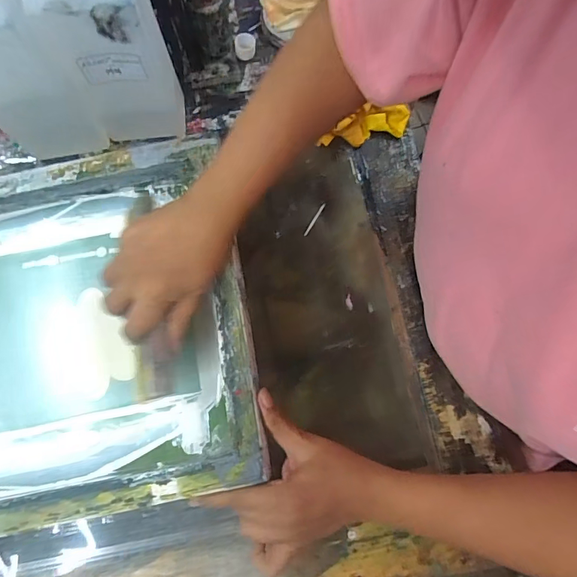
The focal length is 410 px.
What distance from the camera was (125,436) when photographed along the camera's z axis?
16.31 inches

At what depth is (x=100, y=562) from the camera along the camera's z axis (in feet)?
1.319

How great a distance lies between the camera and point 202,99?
1.737ft

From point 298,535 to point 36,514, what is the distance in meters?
0.226

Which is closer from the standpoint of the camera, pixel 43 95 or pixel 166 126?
pixel 43 95

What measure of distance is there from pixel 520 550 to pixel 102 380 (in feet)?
1.334

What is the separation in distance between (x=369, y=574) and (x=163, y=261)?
34.8 centimetres

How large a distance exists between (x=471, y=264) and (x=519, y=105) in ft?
0.411

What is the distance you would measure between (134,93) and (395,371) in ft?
1.547

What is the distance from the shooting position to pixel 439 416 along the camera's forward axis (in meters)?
0.439

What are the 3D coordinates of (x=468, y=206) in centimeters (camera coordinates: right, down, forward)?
(13.2, -6.1, 30.1)

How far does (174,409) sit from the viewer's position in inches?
16.48

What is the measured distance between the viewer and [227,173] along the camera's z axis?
0.350 meters

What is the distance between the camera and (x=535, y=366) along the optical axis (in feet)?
0.921

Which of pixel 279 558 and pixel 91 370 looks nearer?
pixel 279 558

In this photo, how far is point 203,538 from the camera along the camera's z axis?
41.0 cm

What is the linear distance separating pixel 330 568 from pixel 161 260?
0.329 m

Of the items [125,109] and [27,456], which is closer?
[27,456]

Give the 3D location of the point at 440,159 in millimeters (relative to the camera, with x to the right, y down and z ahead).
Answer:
(119, -101, 319)

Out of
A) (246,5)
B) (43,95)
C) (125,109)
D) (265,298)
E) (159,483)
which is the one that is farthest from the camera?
(265,298)

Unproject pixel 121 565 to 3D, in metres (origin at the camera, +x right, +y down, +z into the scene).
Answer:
(-0.158, 0.262, 0.403)

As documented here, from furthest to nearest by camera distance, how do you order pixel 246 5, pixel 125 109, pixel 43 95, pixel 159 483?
pixel 246 5 → pixel 125 109 → pixel 43 95 → pixel 159 483

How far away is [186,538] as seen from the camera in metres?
0.411
